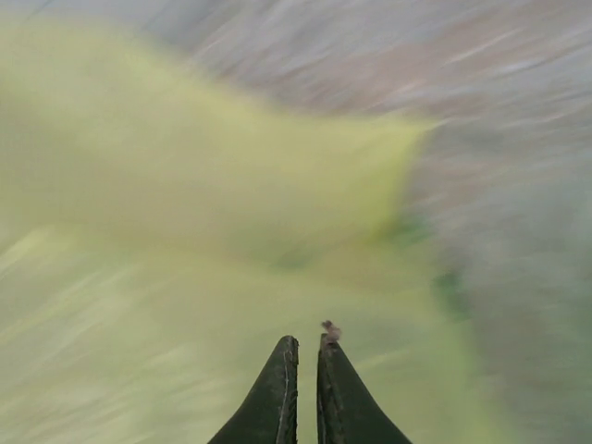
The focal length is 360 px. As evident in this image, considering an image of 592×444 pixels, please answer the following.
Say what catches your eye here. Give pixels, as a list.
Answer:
- bag [185, 203]

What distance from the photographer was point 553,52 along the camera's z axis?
0.319 metres

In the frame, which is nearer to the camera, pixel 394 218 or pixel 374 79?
pixel 394 218

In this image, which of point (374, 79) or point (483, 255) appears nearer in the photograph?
point (483, 255)

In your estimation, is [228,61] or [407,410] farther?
[228,61]

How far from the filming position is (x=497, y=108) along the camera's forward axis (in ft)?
1.019

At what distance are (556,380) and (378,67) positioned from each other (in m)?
0.322

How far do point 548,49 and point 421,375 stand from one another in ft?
1.013

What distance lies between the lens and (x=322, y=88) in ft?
1.325

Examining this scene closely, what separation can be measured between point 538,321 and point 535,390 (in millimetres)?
41

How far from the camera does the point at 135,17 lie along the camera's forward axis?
0.589 metres

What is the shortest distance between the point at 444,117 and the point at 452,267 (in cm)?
14.6

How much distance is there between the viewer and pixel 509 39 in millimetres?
345

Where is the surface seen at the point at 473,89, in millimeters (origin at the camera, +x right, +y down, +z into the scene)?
(160, -123, 330)

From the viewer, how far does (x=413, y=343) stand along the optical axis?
0.754 ft

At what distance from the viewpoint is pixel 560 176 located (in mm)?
263

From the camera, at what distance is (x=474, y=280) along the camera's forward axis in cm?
24.8

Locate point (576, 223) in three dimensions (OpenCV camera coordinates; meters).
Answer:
(0.188, 0.001, 0.243)
